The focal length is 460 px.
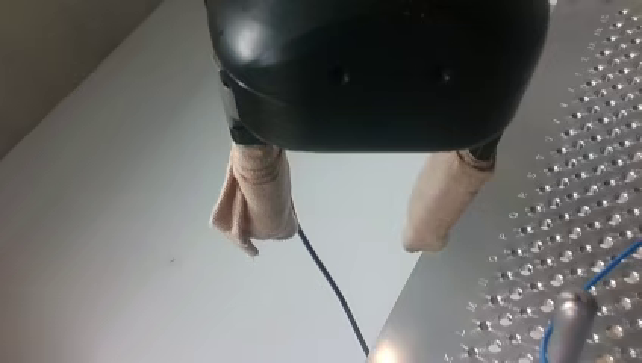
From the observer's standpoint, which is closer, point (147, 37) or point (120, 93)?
point (120, 93)

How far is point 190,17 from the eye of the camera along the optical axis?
223.9cm

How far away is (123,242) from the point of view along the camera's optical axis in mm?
1440

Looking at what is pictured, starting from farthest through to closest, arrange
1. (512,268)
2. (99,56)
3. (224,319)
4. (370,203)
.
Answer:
1. (99,56)
2. (370,203)
3. (224,319)
4. (512,268)

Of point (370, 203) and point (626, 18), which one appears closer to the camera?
point (626, 18)

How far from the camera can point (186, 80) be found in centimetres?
188.7

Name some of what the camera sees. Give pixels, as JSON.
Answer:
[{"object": "cable", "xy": [606, 273]}, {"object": "black wire", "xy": [338, 294]}]

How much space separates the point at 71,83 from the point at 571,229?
233.9cm

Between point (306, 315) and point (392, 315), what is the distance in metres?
0.821

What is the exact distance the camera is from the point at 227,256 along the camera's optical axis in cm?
128.7

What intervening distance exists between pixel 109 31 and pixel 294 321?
1.868 m

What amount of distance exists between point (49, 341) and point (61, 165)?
0.768m

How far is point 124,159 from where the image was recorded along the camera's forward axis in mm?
1694

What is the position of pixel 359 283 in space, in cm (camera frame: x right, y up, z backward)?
(8.5, -22.5, -117.5)

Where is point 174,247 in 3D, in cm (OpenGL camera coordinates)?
(-44.8, -15.3, -136.5)

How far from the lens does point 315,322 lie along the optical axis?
3.632ft

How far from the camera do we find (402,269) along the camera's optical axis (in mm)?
1163

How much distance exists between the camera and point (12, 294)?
1.453m
